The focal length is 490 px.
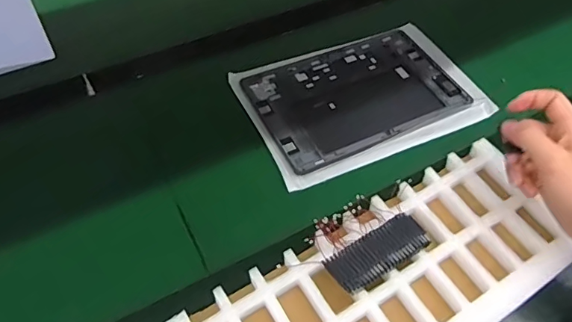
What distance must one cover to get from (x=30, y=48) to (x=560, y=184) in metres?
0.53

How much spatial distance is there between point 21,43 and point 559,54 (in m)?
0.89

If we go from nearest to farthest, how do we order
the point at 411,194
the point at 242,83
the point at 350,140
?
the point at 411,194 → the point at 350,140 → the point at 242,83

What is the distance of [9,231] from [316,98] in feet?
1.21

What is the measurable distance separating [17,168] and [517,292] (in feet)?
1.76

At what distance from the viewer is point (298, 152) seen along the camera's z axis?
22.00 inches

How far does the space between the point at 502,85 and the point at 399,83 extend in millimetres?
417

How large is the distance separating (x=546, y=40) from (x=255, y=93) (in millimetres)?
630

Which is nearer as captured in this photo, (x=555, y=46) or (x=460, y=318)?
(x=460, y=318)

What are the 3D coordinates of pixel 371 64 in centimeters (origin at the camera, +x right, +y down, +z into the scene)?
(11.7, -13.1, 65.3)

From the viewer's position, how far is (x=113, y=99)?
62.5 cm

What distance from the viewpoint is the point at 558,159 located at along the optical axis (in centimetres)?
39.3

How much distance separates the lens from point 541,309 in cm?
45.7

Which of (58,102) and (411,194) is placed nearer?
(411,194)

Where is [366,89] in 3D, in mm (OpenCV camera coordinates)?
(106, -94, 628)

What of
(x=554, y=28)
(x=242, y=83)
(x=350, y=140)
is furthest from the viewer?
(x=554, y=28)

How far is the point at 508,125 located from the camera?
1.429ft

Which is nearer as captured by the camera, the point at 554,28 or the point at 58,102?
the point at 58,102

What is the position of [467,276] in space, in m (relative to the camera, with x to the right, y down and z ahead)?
(0.172, 0.109, 0.458)

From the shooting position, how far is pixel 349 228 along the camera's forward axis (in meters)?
0.46

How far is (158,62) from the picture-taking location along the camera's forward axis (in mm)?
652

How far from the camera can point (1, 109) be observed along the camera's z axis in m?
0.60

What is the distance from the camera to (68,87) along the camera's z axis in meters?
0.62
